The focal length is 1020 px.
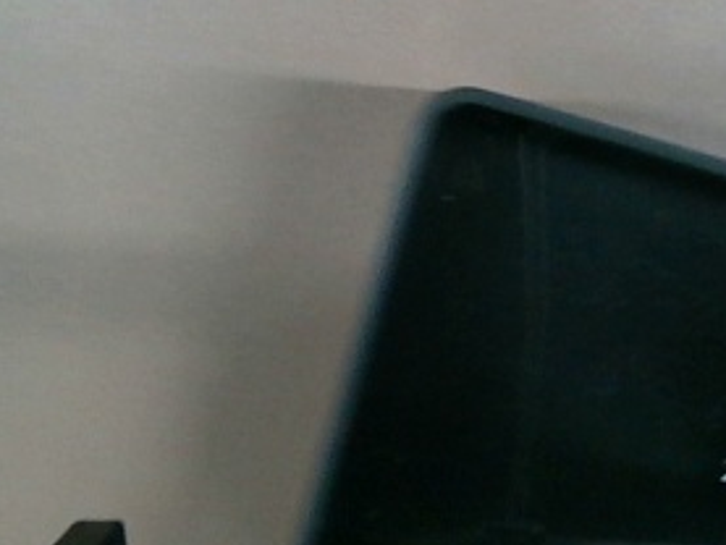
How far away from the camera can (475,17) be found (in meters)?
0.355

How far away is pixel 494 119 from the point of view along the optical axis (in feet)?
1.184

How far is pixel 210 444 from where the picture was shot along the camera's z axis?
1.314 feet

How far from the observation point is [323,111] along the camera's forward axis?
14.40 inches

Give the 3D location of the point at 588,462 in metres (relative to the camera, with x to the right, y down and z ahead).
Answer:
(0.089, 0.074, 0.395)

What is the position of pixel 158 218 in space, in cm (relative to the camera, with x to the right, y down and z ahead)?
(-7.2, -2.0, 37.8)

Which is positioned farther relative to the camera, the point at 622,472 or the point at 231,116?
the point at 622,472

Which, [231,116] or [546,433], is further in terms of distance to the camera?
[546,433]

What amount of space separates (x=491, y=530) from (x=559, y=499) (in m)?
0.029

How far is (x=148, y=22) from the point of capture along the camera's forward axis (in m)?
0.360

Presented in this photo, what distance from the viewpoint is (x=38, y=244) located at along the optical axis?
382 millimetres

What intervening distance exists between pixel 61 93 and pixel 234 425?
0.450 ft

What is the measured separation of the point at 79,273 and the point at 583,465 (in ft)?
0.664

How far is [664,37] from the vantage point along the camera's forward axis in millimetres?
354

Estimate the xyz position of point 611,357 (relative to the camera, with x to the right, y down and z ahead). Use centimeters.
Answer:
(9.6, 3.2, 38.4)

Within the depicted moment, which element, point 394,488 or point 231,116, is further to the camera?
point 394,488

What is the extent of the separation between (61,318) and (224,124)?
94mm

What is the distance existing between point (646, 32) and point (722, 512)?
19.3cm

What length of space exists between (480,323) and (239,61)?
130 mm

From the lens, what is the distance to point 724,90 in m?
0.357

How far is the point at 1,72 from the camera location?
0.366 metres
